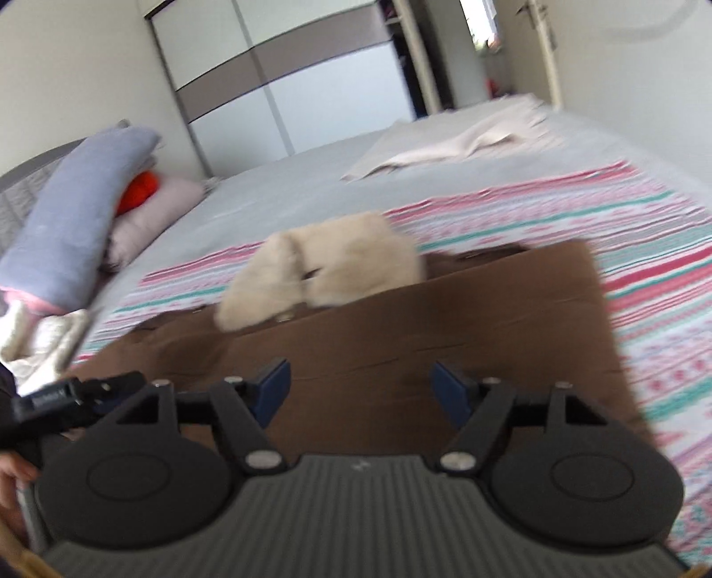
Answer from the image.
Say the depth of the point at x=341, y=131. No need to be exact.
194 centimeters
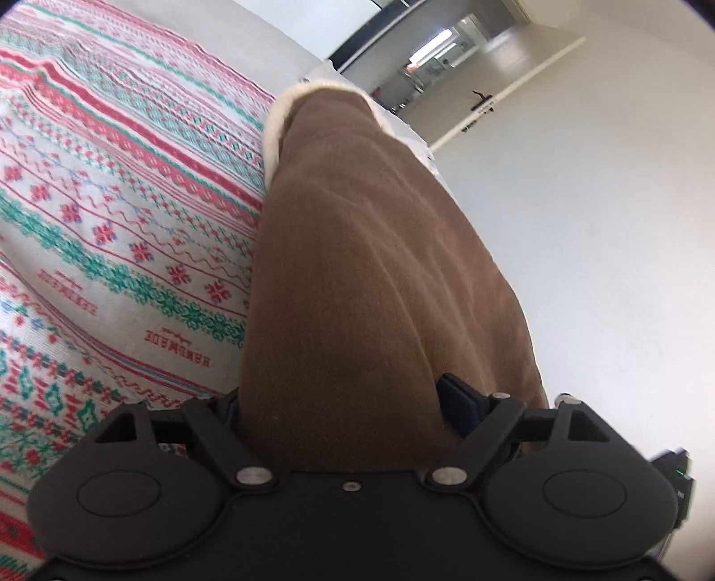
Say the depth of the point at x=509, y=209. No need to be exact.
156 centimeters
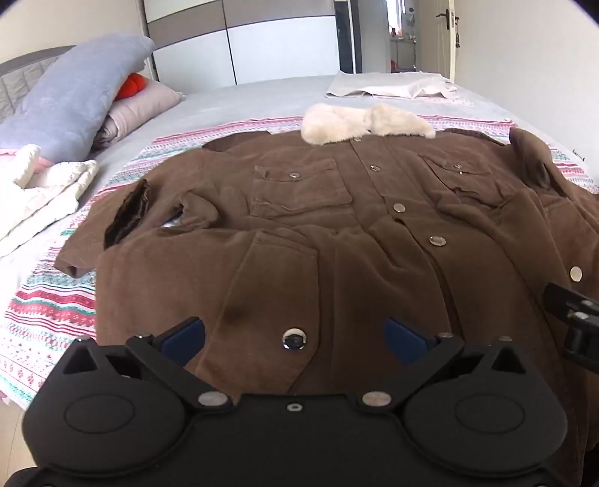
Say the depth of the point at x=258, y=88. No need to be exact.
111 centimeters
